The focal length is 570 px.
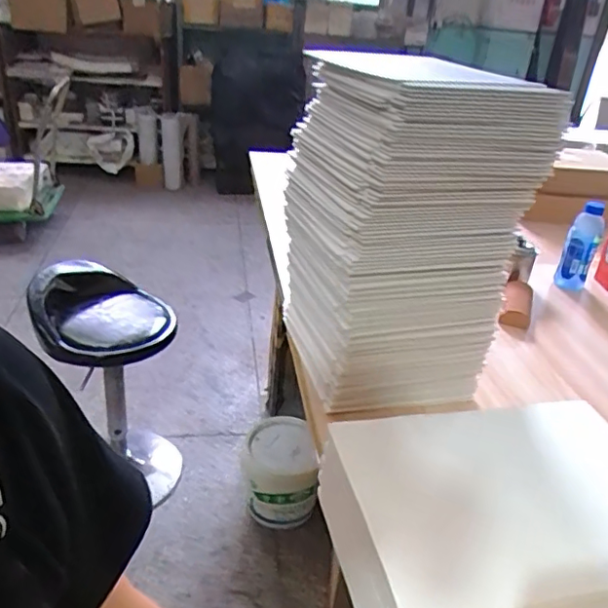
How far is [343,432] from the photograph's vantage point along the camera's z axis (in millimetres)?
685

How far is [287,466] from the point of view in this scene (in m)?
1.58

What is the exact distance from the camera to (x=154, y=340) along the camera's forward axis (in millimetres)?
1533

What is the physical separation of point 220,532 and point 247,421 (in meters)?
0.45

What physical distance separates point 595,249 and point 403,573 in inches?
39.32

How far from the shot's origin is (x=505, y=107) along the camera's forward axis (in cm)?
73.5

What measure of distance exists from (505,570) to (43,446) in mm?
457

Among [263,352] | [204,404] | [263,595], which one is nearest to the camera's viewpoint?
[263,595]

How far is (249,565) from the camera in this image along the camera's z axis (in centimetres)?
153.0

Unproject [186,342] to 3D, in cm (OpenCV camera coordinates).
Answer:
(-48.6, 15.9, 235.6)

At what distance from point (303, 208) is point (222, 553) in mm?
1072

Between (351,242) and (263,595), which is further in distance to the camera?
(263,595)

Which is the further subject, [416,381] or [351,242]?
[416,381]

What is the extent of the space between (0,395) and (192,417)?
1.85 metres

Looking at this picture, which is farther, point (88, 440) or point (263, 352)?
point (263, 352)

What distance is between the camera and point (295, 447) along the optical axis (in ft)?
5.34

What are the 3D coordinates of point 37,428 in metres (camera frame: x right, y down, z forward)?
(-0.119, 0.055, 0.254)

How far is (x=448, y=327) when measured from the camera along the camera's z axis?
871 millimetres

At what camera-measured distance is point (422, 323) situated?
0.85m

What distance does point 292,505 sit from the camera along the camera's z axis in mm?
1559

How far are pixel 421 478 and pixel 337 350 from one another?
0.892 ft

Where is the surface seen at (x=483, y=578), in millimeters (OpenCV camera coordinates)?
(167, 255, 528)

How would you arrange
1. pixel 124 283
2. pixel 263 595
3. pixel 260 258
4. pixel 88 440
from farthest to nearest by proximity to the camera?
1. pixel 260 258
2. pixel 124 283
3. pixel 263 595
4. pixel 88 440
